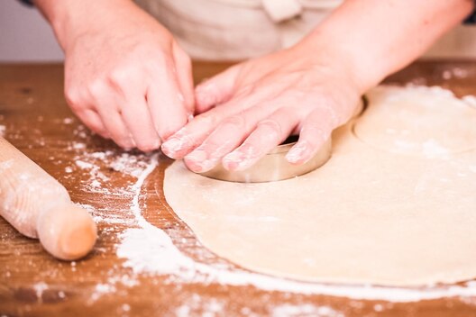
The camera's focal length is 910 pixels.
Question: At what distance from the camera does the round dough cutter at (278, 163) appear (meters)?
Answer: 0.682 m

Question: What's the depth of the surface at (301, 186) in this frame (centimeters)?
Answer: 67.7 cm

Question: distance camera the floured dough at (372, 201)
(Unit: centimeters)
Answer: 65.6 cm

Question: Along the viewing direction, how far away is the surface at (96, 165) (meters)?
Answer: 0.723 m

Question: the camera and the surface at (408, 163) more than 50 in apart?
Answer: nope

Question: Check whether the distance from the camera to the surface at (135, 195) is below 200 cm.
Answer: yep

